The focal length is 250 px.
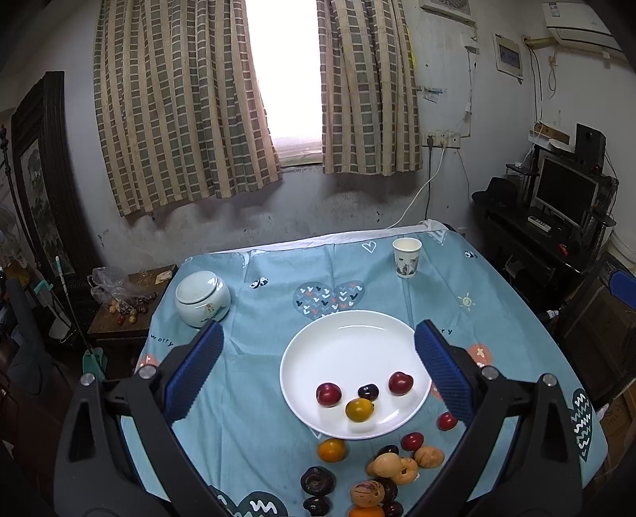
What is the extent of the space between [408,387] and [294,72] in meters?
1.15

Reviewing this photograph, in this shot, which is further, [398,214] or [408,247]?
[398,214]

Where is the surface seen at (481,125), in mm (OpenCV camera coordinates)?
(918, -715, 1009)

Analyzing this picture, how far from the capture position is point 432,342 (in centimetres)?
9.1

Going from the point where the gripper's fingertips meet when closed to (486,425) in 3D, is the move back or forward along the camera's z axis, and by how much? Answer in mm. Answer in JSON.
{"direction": "back", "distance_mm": 90}

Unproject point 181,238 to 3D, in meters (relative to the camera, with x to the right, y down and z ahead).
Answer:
(-0.737, -0.074, 1.173)

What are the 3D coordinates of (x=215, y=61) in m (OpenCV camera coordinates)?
(-0.413, -0.770, 0.696)

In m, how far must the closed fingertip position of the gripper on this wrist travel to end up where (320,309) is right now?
0.41

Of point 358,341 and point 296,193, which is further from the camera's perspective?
point 296,193

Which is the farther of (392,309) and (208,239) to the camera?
(208,239)

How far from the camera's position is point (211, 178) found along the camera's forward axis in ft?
3.16

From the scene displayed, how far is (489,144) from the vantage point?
106.2 centimetres

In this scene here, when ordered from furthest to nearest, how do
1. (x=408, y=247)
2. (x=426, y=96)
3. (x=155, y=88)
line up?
(x=426, y=96)
(x=155, y=88)
(x=408, y=247)

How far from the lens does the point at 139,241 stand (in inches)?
44.61

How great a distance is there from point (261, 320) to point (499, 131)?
1.56 meters

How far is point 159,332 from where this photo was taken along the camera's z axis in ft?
1.53

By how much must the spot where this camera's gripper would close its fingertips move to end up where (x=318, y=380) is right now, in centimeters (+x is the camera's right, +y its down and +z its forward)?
(0.1, 18.5, 24.8)

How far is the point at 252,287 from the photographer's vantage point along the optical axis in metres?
0.60

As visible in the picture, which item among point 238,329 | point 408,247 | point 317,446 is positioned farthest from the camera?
point 408,247

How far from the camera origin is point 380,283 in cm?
57.6

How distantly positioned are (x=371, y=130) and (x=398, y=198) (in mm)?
451

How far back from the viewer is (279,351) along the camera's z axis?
44.1cm

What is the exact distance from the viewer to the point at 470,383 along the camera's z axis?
0.06 m

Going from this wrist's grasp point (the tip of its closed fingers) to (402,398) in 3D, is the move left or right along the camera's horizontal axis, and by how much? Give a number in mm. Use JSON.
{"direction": "right", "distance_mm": 137}

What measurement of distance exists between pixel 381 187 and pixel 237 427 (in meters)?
1.16

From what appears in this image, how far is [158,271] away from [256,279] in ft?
2.98

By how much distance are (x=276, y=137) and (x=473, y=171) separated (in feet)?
3.60
